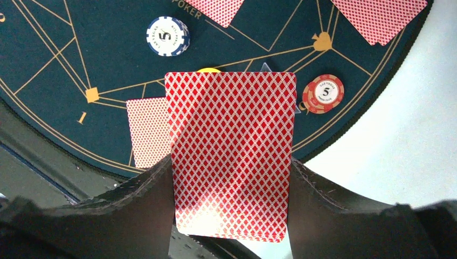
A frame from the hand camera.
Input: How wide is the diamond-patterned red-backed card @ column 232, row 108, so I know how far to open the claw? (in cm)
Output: 6 cm
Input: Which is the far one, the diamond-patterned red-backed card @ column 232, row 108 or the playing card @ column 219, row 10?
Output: The playing card
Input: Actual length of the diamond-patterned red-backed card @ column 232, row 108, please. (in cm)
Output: 9 cm
